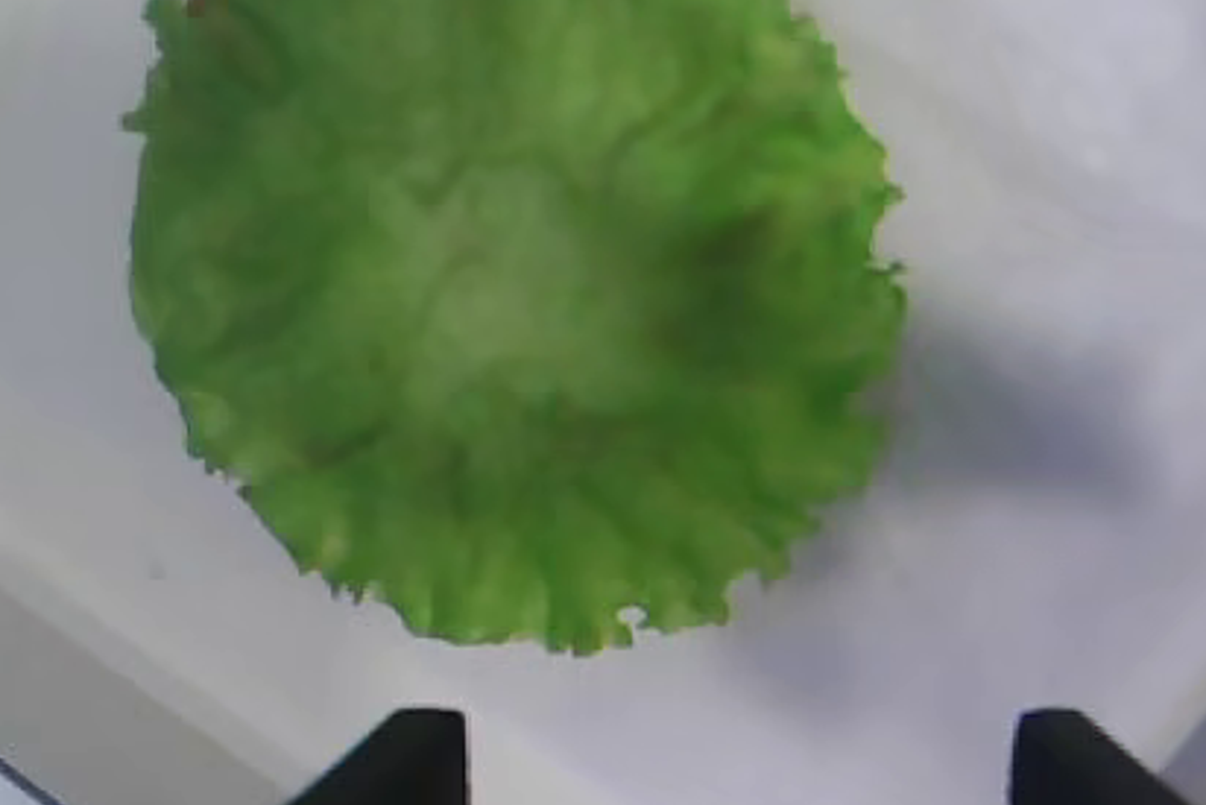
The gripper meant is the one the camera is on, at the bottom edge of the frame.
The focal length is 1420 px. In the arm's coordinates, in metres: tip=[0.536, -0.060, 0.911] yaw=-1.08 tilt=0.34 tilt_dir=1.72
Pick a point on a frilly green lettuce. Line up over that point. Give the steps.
Frilly green lettuce: at (516, 226)
Going straight down, the gripper lands at: (940, 507)
Error right in the picture: about -0.057 m
Error up in the picture: about 0.040 m
Picture right, in the arm's axes = (cos(yaw), sin(yaw)) = (cos(-1.08), sin(-1.08)) = (0.471, -0.882)
Picture up, in the arm's axes = (-sin(yaw), cos(yaw)) = (0.882, 0.471)
Move = error right * picture right + error up * picture up = -0.057 * (0.471, -0.882) + 0.040 * (0.882, 0.471) = (0.008, 0.069) m
New position = tip + move = (0.536, -0.060) + (0.008, 0.069) = (0.544, 0.009) m
Length of the move = sqrt(0.008^2 + 0.069^2) = 0.069 m
Lined up to begin with (within 0.02 m)? 0.069 >= 0.02, so no
